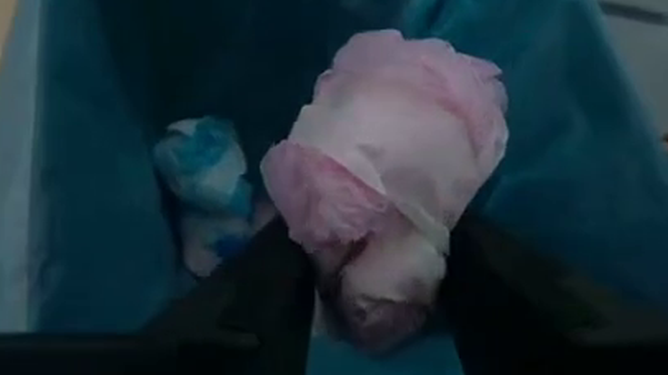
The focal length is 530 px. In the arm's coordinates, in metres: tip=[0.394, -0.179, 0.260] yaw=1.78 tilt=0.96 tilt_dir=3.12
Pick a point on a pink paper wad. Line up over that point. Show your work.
Pink paper wad: pixel (385, 203)
Spot straight below the gripper: (380, 226)
Offset right in the image: about -0.007 m
Offset up in the image: about -0.005 m (as if seen from straight overhead; perspective puts the point's pixel above the landing spot)
Image right, in the arm's axes = (cos(yaw), sin(yaw)) = (cos(1.78), sin(1.78)) = (-0.208, 0.978)
Image up, in the arm's axes = (-sin(yaw), cos(yaw)) = (-0.978, -0.208)
Move = offset right * image right + offset up * image up = -0.007 * (-0.208, 0.978) + (-0.005) * (-0.978, -0.208) = (0.006, -0.006) m
Goal = tip + move = (0.394, -0.179) + (0.006, -0.006) = (0.400, -0.185) m
Length of the move = sqrt(0.006^2 + (-0.006)^2) = 0.008 m
Lined up before moving (within 0.02 m)? 0.008 < 0.02, so yes
